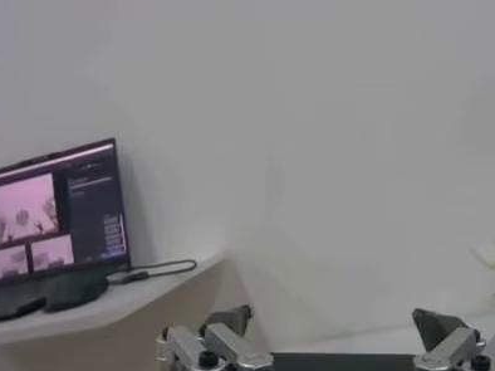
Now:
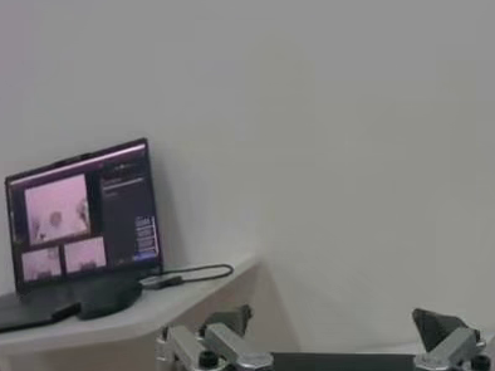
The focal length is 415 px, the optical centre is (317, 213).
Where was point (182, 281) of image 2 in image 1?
[148, 275]
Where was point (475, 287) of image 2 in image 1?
[428, 279]
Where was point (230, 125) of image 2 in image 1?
[196, 125]
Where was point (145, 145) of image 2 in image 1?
[113, 145]
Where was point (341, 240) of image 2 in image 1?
[303, 236]
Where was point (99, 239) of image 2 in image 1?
[67, 237]
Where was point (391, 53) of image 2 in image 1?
[349, 59]
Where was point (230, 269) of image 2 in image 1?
[194, 264]
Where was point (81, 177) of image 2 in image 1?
[48, 177]
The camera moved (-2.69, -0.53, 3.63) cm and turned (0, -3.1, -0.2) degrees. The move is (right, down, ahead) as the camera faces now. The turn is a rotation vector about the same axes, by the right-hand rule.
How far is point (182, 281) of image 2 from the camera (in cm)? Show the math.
Match in image 1: (148, 275)
Lens distortion: small
With the camera's turn undone = (148, 275) rotated by (0, 3.1, 0.2) degrees = (173, 273)
Disparity in x = 173 − 182 = -9 px, too small to triangulate
Depth by eye ≈ 63.0 cm
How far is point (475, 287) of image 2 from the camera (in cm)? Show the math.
Match in image 1: (428, 279)
Lens distortion: small
With the camera's turn undone = (428, 279) rotated by (0, 3.1, 0.2) degrees = (452, 281)
Disparity in x = 452 − 475 = -23 px
Pixels from centre = 452 − 317 = 135 px
Depth = (focal length × move right − pixels from centre × move ahead) / disparity = (415 × (-2.69) − 135 × 3.63) / (-23) = (-1116.35 − 490.05) / (-23) = -1606.4 / (-23) = 69.8 cm
